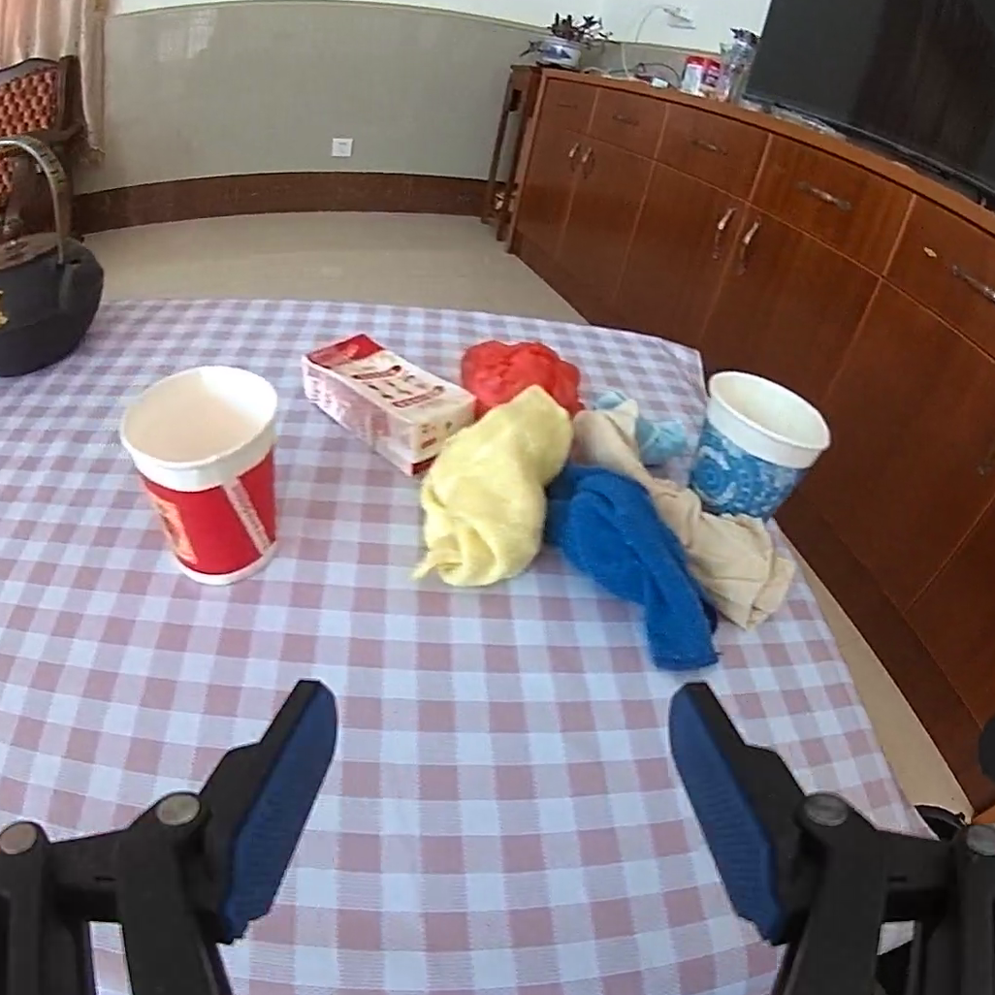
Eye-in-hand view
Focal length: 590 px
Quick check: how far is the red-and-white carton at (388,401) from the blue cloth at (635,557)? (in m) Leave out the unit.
0.160
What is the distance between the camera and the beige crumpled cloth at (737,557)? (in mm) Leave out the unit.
283
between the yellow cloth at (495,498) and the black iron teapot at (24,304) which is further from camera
black iron teapot
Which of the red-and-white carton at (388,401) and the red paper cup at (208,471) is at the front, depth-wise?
red paper cup
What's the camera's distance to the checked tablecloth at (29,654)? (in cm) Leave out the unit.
20.3
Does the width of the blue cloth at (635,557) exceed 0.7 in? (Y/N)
Y
